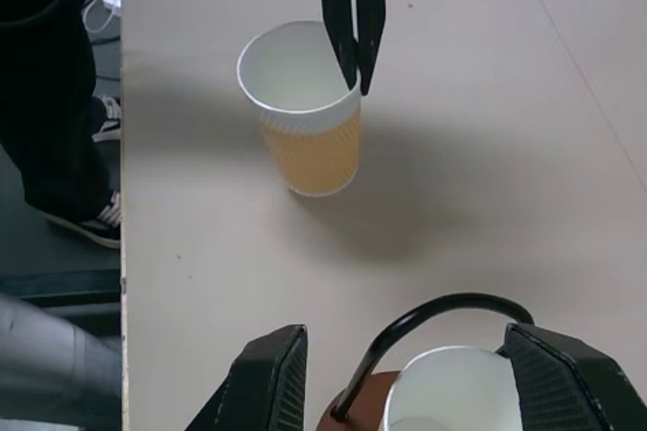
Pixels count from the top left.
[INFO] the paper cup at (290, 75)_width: 6.0 cm.
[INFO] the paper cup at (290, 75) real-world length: 10.8 cm.
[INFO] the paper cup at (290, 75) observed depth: 33.3 cm.
